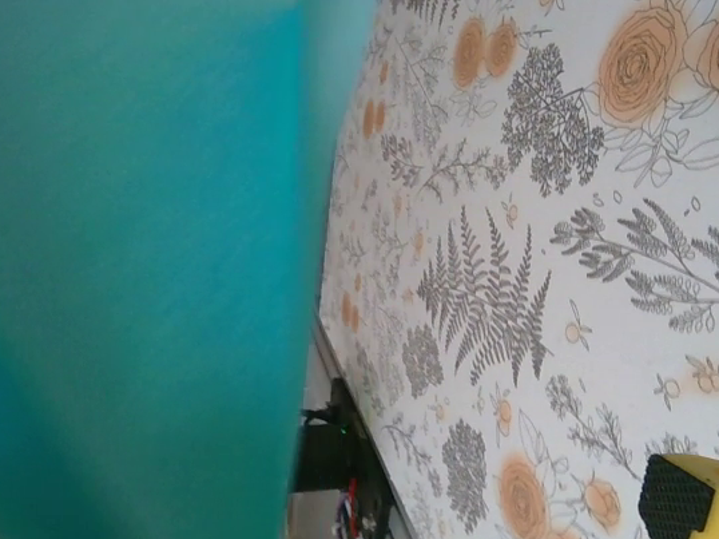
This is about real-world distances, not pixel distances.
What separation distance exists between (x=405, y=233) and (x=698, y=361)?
0.889ft

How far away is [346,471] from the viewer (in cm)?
48.8

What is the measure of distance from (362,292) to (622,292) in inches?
13.68

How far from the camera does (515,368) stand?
0.252 meters

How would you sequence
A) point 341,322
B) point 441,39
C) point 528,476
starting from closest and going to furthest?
point 528,476 < point 441,39 < point 341,322

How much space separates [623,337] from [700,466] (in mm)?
113

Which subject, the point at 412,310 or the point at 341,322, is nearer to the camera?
the point at 412,310

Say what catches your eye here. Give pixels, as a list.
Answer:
- blurred paper (131, 258)

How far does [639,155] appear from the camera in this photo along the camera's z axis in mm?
180

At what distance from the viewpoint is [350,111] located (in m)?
0.596

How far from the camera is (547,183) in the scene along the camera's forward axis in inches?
9.17

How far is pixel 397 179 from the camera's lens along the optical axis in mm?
432

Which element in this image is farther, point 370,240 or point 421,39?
point 370,240

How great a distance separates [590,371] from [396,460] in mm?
247

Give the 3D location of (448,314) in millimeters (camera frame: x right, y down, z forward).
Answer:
(57, 29, 329)

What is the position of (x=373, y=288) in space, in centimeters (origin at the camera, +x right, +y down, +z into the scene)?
(1.3, 1.8, 48.5)

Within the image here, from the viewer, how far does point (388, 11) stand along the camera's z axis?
0.473 meters

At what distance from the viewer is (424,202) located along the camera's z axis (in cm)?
37.4
